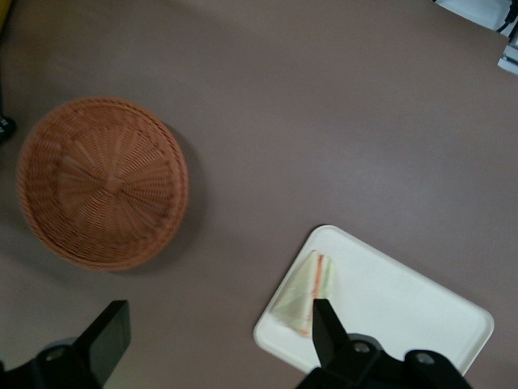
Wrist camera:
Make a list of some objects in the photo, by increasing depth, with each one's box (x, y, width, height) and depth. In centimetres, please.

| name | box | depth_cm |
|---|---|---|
| brown wicker basket | [19, 97, 170, 174] | 56.9 |
| white plastic tray | [254, 225, 240, 149] | 57.6 |
| folded striped cloth | [271, 250, 62, 86] | 57.8 |

